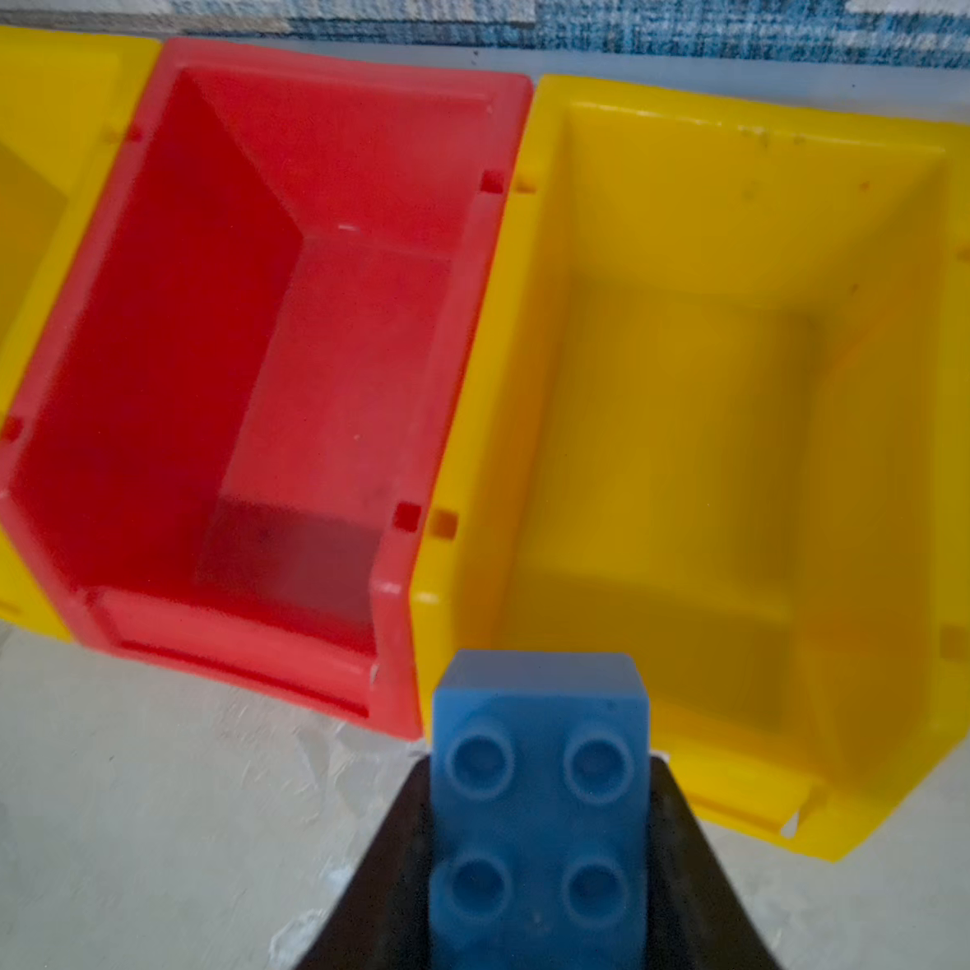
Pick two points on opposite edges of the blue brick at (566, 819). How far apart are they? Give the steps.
Actual span ≈ 2.9 cm
Opposite edges: (433, 818), (646, 820)
Span in pixels = sqrt((646 - 433)^2 + (820 - 818)^2) = 213 px
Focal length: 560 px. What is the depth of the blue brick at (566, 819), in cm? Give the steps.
Distance = focal length * actual span / span in pixels = 560 * 2.9 / 213 = 7.6 cm
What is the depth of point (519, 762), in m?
0.076
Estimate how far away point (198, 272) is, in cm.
19.4
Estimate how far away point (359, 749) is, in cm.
19.8
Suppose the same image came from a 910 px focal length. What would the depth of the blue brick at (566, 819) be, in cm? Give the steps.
Distance = focal length * actual span / span in pixels = 910 * 2.9 / 213 = 12.4 cm
